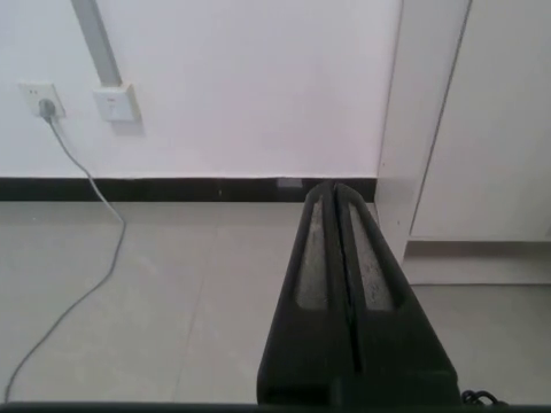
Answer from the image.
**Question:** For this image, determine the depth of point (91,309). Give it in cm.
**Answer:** Somewhere near 78.5 cm.

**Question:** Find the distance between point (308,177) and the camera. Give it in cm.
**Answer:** It's roughly 94.9 cm from the lens.

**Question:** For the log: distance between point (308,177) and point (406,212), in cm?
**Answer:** About 32.9 cm.

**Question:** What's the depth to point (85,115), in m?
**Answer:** About 0.874 m from the camera.

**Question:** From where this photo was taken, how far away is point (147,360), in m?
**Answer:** Roughly 0.698 m from the viewpoint.

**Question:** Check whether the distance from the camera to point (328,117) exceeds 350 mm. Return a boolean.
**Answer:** True

